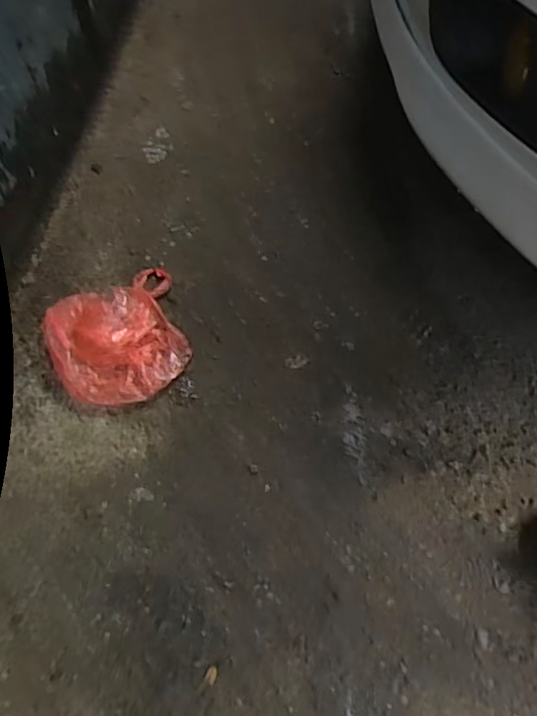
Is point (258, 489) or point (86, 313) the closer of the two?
point (258, 489)

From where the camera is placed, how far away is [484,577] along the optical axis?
51.2 centimetres

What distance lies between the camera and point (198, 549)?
1.667ft

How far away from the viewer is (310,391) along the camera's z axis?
612 millimetres

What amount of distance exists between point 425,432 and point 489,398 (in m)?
0.092

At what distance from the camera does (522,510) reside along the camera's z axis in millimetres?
550

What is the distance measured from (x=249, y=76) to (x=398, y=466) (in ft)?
2.466

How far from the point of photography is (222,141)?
2.807 ft

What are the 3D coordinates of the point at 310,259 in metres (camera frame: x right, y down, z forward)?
(0.055, -0.129, 0.721)

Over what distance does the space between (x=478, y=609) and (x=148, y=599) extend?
0.967 ft

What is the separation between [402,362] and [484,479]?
0.156 m

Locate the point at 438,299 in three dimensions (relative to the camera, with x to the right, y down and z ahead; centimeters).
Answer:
(21.7, -7.5, 70.2)

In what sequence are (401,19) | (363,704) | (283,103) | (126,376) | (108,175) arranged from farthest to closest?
(283,103) > (108,175) > (401,19) > (126,376) > (363,704)

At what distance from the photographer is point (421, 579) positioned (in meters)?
0.505

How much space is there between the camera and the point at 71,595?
0.481 meters

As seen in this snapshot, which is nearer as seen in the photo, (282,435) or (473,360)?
(282,435)

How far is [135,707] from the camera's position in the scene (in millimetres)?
437

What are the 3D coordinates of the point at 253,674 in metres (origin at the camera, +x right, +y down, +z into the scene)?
(-0.013, 0.261, 0.455)

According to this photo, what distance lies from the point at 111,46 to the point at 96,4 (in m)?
0.076

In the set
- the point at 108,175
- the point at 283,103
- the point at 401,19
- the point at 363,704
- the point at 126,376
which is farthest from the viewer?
the point at 283,103

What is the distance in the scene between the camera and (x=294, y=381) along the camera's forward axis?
61.8 centimetres

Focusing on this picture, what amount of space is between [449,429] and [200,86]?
72.2 cm

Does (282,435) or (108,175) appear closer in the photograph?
(282,435)
